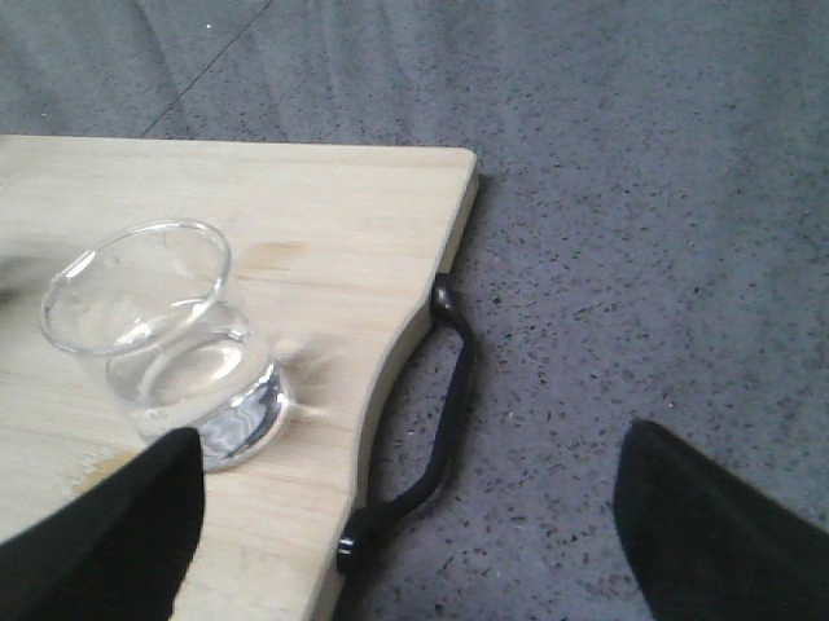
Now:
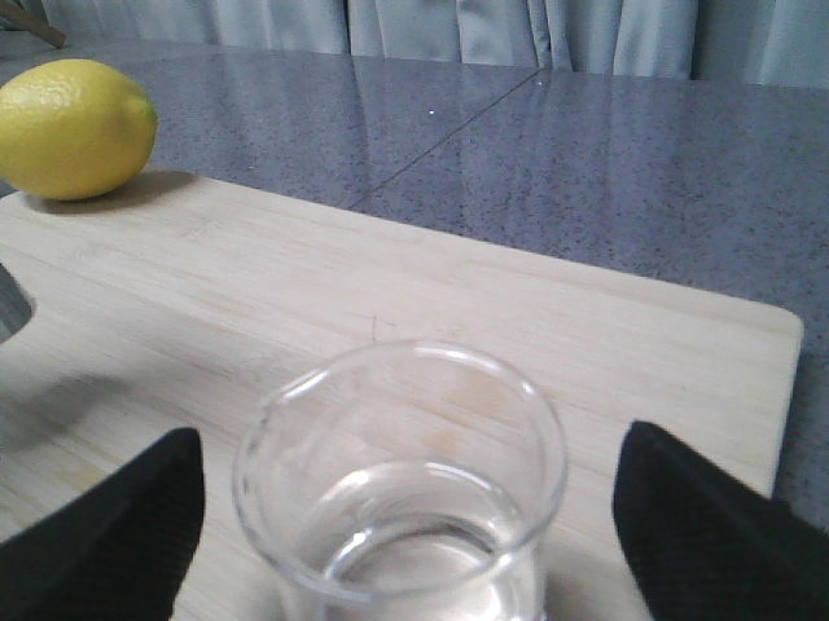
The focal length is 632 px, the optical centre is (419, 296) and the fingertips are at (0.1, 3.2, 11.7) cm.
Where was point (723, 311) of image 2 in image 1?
[422, 159]
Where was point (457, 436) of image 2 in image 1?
[239, 287]
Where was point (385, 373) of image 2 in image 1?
[137, 252]
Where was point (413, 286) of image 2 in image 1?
[198, 192]
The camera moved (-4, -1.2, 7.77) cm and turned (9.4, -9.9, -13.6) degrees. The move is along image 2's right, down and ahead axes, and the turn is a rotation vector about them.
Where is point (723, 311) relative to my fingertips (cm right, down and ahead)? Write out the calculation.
In image 1: (422, 159)
Lens distortion: small
Corrected for the turn = (422, 159) rotated by (-9.4, 9.9, 13.6) degrees = (550, 280)
Disparity in x = 550 - 723 = -173 px
Pixels from centre = 550 - 419 = 131 px
Depth = (focal length * move right - pixels from centre * move ahead) / disparity = (632 * (-4) - 131 * 7.77) / (-173) = (-2528 - 1017.87) / (-173) = -3545.87 / (-173) = 20.5 cm
Right of the camera = (x - centre x) * depth / focal length = (723 - 419) * 20.5 / 632 = 9.9 cm
Down from the camera = (y - centre y) * depth / focal length = (311 - 296) * 20.5 / 632 = 0.5 cm
Offset = (right, down, depth) - fingertips = (9.9, 0.5, 20.5) - (0.1, 3.2, 11.7) = (9.8, -2.7, 8.8) cm
Between the fingers? no
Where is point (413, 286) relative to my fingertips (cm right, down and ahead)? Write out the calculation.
In image 1: (198, 192)
Lens distortion: small
Corrected for the turn = (198, 192) rotated by (-9.4, 9.9, 13.6) degrees = (333, 264)
Disparity in x = 333 - 413 = -80 px
Pixels from centre = 333 - 419 = -86 px
Depth = (focal length * move right - pixels from centre * move ahead) / disparity = (632 * (-4) - (-86) * 7.77) / (-80) = (-2528 - (-668.22)) / (-80) = -1859.78 / (-80) = 23.2 cm
Right of the camera = (x - centre x) * depth / focal length = (413 - 419) * 23.2 / 632 = -0.2 cm
Down from the camera = (y - centre y) * depth / focal length = (286 - 296) * 23.2 / 632 = -0.4 cm
Offset = (right, down, depth) - fingertips = (-0.2, -0.4, 23.2) - (0.1, 3.2, 11.7) = (-0.3, -3.6, 11.5) cm
Between the fingers? no
